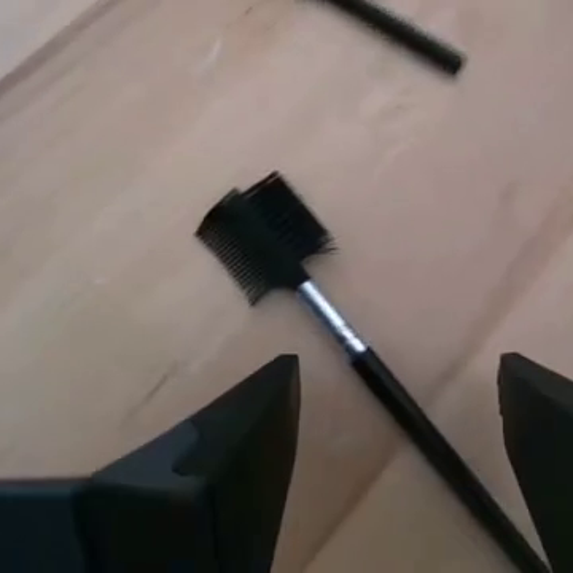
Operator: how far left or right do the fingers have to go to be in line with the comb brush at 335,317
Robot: Left 1.5 centimeters
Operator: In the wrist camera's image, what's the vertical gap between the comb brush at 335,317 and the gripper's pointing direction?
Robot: Up 0.7 centimeters
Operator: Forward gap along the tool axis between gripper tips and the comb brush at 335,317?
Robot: 1.8 centimeters
